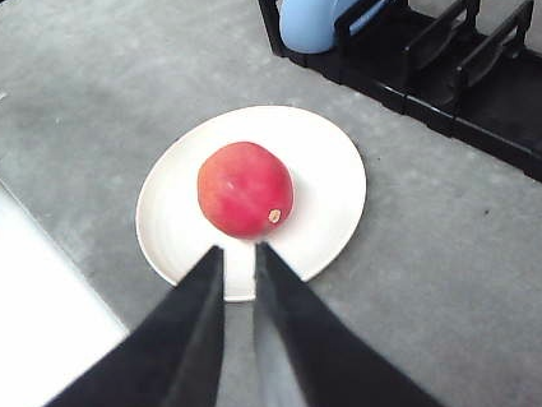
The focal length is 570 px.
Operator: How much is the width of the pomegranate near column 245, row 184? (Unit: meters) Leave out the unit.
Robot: 0.077
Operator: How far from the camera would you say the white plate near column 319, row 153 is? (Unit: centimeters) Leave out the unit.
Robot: 51.8
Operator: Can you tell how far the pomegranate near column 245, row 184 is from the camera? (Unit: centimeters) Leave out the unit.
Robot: 44.5
